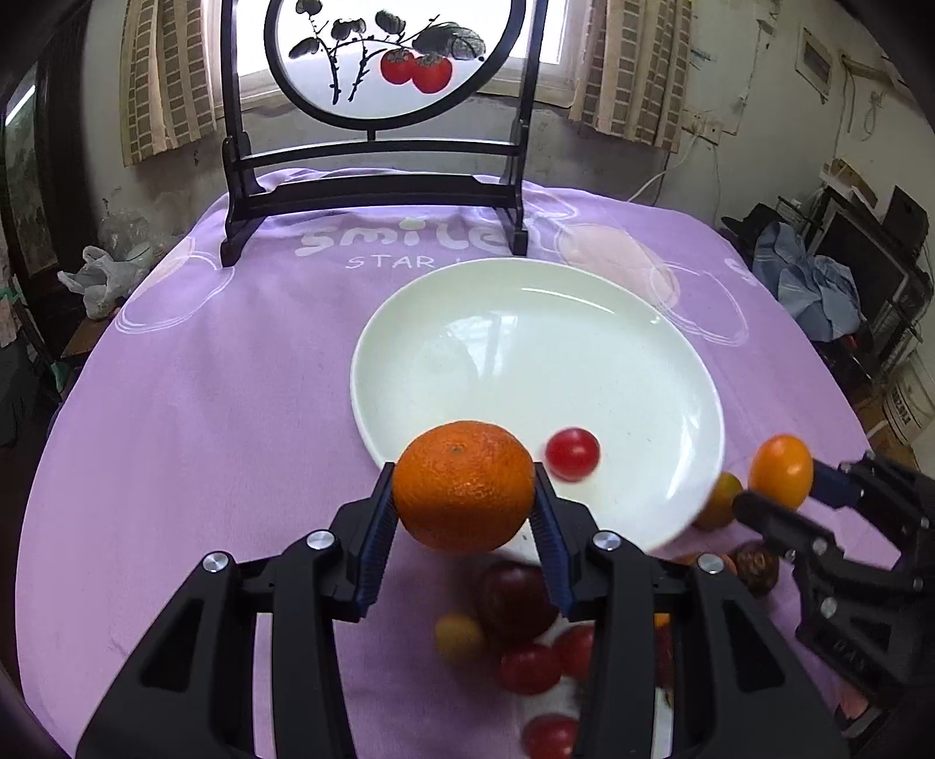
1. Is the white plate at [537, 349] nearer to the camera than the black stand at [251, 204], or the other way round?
The white plate.
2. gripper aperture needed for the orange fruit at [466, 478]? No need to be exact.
0.04 m.
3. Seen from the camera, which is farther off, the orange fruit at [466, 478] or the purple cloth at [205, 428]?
The purple cloth.
